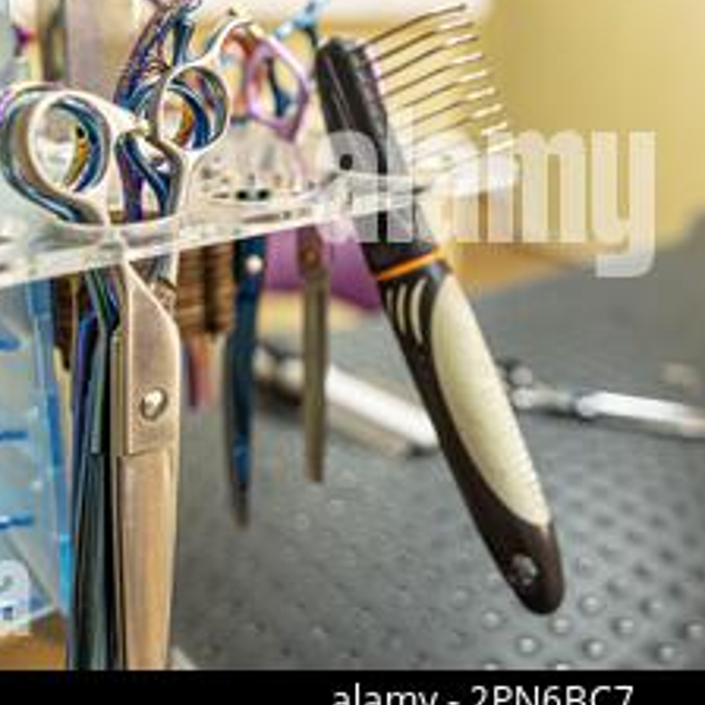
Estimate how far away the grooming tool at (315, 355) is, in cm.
51.4
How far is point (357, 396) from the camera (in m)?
0.80
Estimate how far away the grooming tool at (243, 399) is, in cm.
51.3
